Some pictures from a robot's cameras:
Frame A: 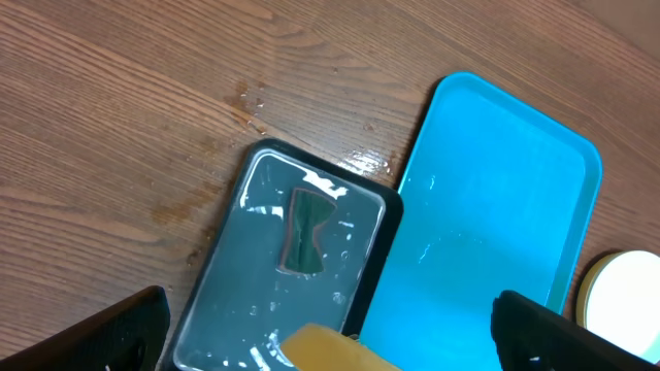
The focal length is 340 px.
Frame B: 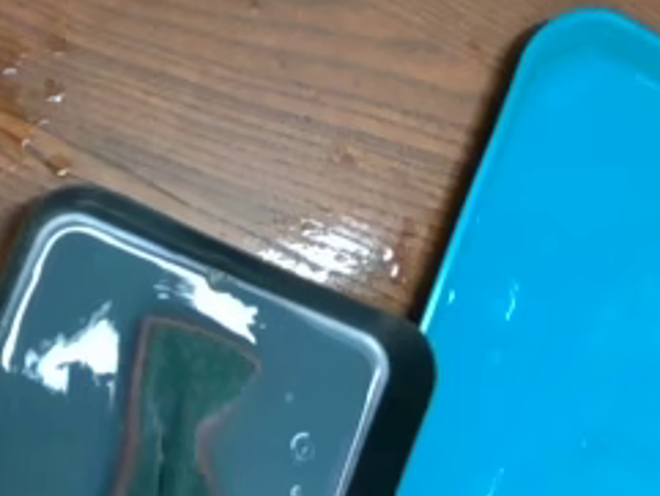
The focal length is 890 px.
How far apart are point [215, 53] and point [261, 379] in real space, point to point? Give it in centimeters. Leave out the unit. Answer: 14.9
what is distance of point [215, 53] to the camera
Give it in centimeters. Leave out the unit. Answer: 40.9
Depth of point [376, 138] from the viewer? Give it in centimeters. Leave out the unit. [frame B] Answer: 43.4
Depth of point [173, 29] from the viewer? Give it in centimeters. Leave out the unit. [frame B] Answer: 40.3
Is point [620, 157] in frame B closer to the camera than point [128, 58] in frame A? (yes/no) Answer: no
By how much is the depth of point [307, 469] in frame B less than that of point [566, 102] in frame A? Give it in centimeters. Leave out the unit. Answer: 10.4
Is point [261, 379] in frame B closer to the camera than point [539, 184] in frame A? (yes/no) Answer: yes
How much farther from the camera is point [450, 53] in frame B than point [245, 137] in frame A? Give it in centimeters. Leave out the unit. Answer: 7.2
